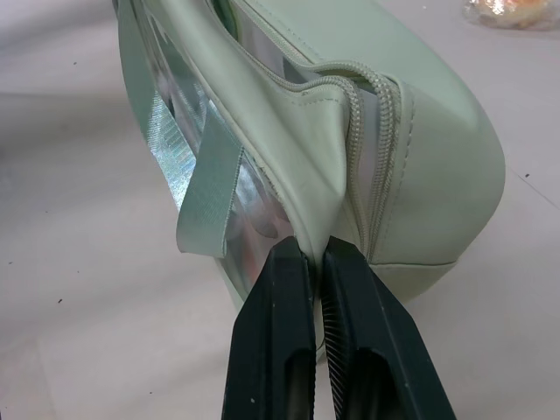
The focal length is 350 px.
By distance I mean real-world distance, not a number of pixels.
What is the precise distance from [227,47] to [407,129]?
0.180 ft

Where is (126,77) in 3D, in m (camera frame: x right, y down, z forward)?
(-0.094, -0.084, 0.217)

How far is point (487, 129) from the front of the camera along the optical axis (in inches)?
4.33

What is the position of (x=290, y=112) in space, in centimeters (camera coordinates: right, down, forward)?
(0.4, -2.7, 9.5)

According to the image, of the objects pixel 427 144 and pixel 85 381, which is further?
pixel 85 381

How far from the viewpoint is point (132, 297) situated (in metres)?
0.225

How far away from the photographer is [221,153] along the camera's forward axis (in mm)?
113

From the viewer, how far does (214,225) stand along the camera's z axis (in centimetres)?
14.6

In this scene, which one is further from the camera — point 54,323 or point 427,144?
point 54,323

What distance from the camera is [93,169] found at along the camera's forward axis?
28.8cm

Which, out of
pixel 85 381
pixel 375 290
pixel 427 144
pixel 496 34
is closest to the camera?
pixel 375 290

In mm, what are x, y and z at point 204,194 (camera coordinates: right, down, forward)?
(-28, -6, 138)

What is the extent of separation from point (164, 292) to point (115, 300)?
0.032m

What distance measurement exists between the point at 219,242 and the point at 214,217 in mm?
14

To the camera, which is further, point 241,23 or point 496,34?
point 496,34

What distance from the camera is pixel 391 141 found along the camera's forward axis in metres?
0.091

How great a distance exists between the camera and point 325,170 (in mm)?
88

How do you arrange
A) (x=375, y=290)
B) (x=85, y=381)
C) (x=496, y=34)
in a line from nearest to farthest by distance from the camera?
1. (x=375, y=290)
2. (x=85, y=381)
3. (x=496, y=34)

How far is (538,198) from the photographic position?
0.831 feet

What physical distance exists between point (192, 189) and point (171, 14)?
0.204ft

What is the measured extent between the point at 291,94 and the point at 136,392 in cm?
18.7

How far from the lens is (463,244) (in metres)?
0.120

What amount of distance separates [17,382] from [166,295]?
0.096 metres
